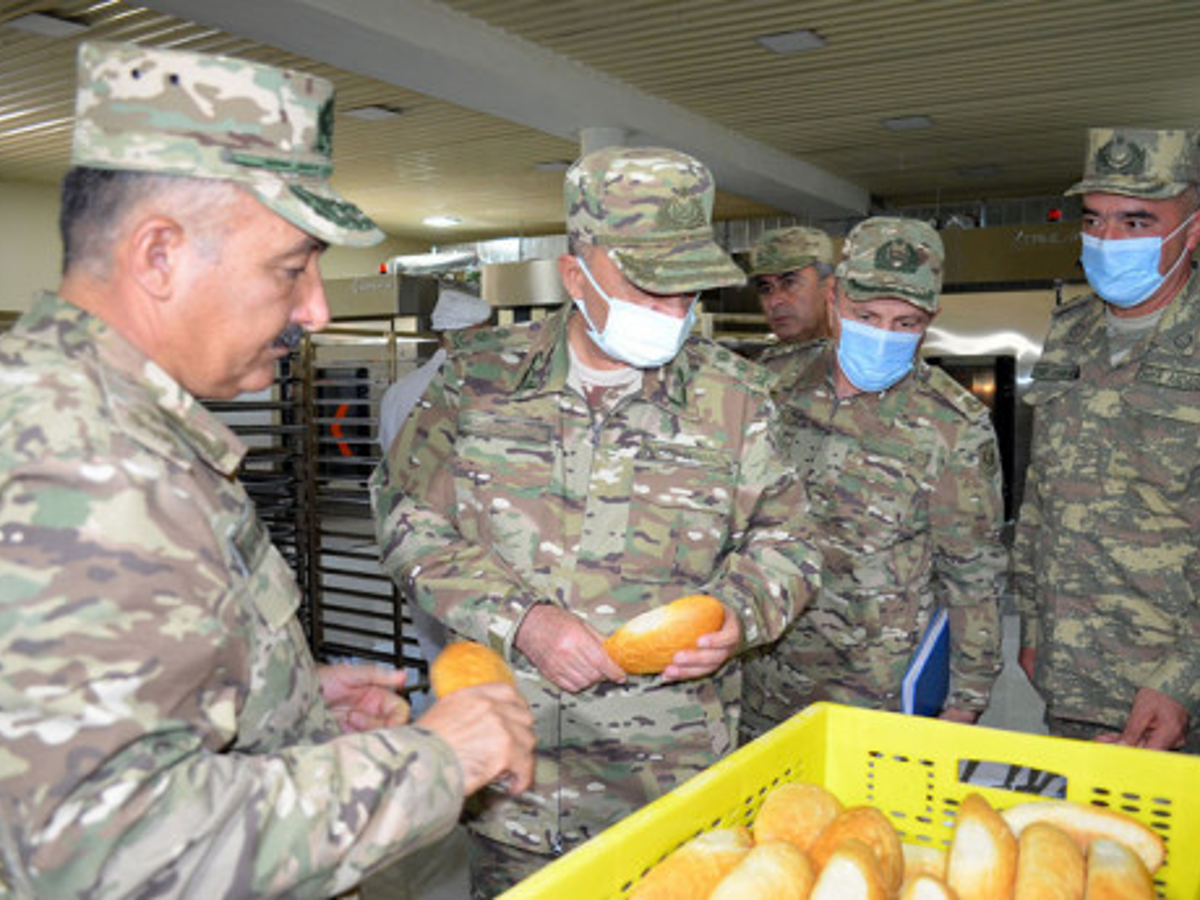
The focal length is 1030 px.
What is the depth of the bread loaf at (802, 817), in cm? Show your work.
Edges: (756, 814), (840, 814)
Physical size: about 9.7 cm
Size in pixels = 840 - 756 = 84 px
Depth = focal length * physical size / size in pixels = 1030 * 9.7 / 84 = 118.9 cm
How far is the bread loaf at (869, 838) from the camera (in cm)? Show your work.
Edges: (815, 842), (903, 879)
Physical size: about 10.5 cm
Size in pixels = sqrt((903 - 815)^2 + (879 - 842)^2) = 95 px
Depth = focal length * physical size / size in pixels = 1030 * 10.5 / 95 = 113.8 cm
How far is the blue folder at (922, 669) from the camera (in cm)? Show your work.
Edges: (940, 609), (926, 717)
Physical size: about 27.2 cm
Size in pixels = sqrt((940 - 926)^2 + (717 - 609)^2) = 109 px
Depth = focal length * physical size / size in pixels = 1030 * 27.2 / 109 = 257.0 cm
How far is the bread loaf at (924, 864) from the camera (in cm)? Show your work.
Edges: (903, 860), (945, 860)
Physical size: about 4.9 cm
Size in pixels = 945 - 903 = 42 px
Depth = focal length * physical size / size in pixels = 1030 * 4.9 / 42 = 120.2 cm
